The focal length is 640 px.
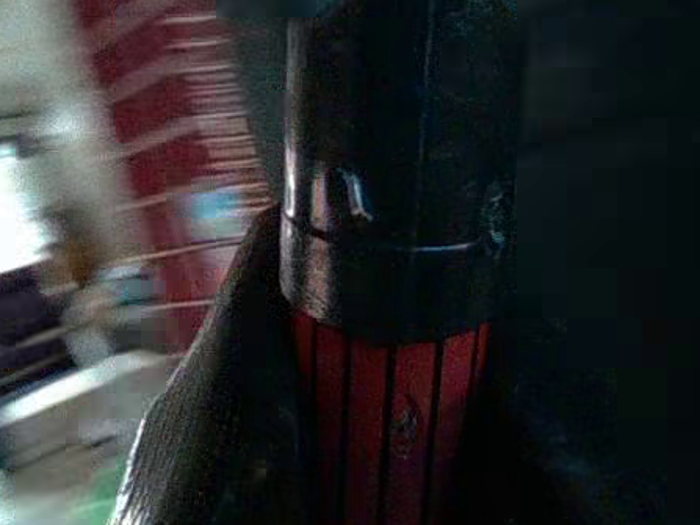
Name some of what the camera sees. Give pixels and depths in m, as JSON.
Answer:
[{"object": "red dustpan handle", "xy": [389, 445], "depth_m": 0.065}]

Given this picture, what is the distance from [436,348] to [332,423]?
0.045ft

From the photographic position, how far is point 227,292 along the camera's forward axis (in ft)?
0.230

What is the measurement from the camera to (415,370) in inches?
2.43

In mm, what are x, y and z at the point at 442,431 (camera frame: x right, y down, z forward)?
(9, 17, 64)

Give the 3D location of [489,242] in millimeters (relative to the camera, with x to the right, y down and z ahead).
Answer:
(13, -2, 61)

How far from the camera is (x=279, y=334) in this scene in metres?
0.065

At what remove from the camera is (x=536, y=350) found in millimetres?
65

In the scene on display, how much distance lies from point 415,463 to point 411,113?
0.113ft

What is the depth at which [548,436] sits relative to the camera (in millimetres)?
58

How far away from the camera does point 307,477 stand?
0.066 metres

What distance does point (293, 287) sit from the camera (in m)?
0.065

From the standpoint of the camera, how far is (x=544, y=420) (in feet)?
0.193
